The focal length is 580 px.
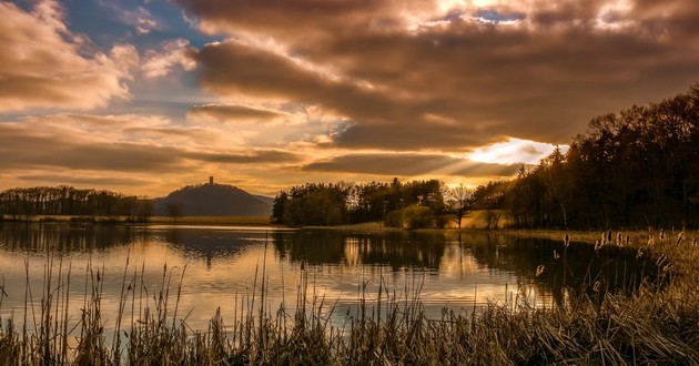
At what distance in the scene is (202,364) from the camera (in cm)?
897

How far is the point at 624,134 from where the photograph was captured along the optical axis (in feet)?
219

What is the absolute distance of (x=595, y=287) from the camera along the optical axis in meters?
11.6

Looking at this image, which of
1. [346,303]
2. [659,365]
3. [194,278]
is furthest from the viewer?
[194,278]

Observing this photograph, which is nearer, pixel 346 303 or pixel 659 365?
pixel 659 365

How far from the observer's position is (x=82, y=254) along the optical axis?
152 ft

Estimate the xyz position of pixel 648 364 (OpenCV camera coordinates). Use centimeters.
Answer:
(409, 248, 788)

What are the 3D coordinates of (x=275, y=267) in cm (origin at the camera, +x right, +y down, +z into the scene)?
(-491, 565, 3838)

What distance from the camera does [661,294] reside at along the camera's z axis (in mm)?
12539

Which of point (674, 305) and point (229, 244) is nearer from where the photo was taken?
point (674, 305)

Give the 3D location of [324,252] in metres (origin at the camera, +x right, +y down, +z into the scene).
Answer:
(-2.31, 6.41, 53.34)

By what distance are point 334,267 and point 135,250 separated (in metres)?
24.0

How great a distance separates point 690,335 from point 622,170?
62.0 metres

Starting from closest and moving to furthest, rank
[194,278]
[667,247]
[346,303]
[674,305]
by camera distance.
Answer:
[674,305]
[346,303]
[194,278]
[667,247]

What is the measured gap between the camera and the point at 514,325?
10.4m

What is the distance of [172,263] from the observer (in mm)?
41031

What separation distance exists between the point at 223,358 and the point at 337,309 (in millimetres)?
11696

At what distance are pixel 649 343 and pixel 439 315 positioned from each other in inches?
422

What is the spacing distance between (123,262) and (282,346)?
33804 mm

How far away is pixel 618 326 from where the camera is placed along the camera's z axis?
30.4 feet

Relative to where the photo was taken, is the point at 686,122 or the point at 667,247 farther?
the point at 686,122

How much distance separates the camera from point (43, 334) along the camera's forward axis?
9883 millimetres

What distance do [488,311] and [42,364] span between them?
26.3 feet
